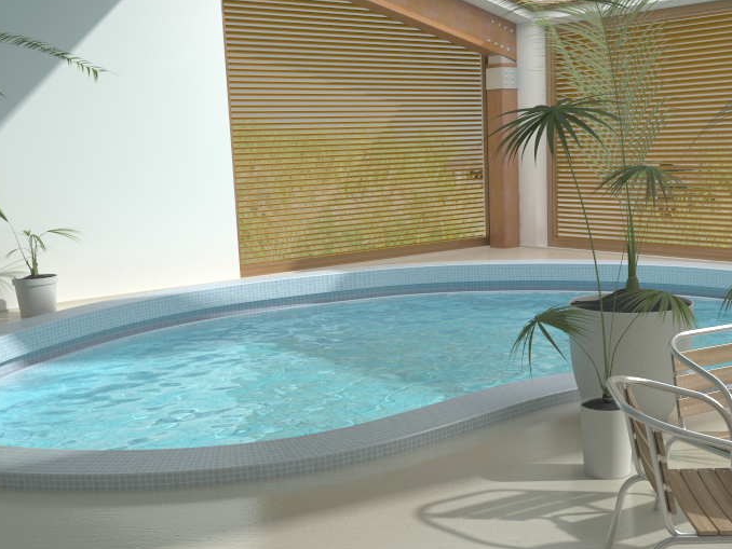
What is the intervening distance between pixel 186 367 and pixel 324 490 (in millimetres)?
3998

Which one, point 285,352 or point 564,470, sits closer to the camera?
point 564,470

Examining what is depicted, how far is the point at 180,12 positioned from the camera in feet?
34.8

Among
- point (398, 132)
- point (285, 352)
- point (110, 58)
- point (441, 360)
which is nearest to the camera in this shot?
point (441, 360)

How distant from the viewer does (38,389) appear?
24.7 ft

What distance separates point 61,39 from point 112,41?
0.53 m

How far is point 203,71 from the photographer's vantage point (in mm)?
10812

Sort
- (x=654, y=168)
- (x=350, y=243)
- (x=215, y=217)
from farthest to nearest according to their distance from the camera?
(x=350, y=243) > (x=215, y=217) > (x=654, y=168)

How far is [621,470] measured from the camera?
4.21m

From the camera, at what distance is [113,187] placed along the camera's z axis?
406 inches

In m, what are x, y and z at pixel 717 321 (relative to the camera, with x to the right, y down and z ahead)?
(3.34, 0.45, 8.88)

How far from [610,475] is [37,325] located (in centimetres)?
578

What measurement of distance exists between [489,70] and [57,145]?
5.99m

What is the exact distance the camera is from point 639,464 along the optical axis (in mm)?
3234

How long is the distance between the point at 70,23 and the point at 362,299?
4186 millimetres

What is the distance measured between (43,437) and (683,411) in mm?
4224

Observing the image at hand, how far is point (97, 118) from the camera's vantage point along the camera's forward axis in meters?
10.2

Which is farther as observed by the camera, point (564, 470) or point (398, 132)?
point (398, 132)

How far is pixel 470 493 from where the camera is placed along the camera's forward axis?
414 cm

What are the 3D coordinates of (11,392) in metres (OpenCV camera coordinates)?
(-2.70, 0.90, 7.51)

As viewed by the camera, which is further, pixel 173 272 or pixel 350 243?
pixel 350 243

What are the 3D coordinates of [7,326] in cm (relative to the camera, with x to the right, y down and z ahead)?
(-307, 45, 845)

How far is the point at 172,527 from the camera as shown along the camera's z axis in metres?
3.96
